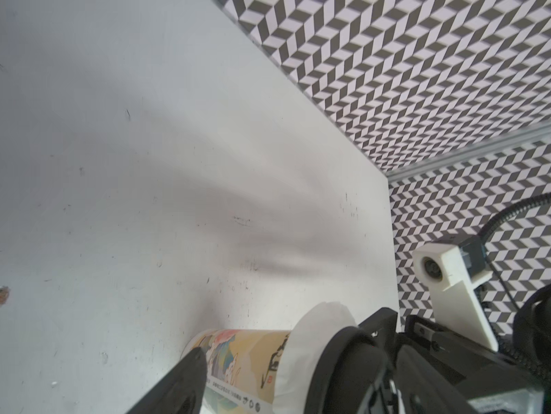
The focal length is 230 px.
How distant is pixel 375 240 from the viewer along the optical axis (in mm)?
683

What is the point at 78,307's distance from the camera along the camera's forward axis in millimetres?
187

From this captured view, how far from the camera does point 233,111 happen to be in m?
0.352

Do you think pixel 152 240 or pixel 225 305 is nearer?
pixel 152 240

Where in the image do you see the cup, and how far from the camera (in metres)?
[245, 362], 0.160 metres

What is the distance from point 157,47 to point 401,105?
519mm

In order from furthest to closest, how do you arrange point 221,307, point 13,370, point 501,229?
point 501,229 → point 221,307 → point 13,370

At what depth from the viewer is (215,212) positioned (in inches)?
11.58

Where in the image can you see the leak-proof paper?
(307, 344)

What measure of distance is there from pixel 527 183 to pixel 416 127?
0.329m

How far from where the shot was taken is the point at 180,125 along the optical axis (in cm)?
28.3

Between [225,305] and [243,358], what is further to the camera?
[225,305]

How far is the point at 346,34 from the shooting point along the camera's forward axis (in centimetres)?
40.9

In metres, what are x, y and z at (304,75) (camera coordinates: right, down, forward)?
(0.061, -0.250, 0.479)

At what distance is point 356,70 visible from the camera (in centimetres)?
47.0

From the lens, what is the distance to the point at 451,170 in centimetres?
72.1

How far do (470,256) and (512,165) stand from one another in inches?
27.71

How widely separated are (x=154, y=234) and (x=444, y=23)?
529mm

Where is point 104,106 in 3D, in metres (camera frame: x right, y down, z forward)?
(-0.163, -0.089, 0.229)
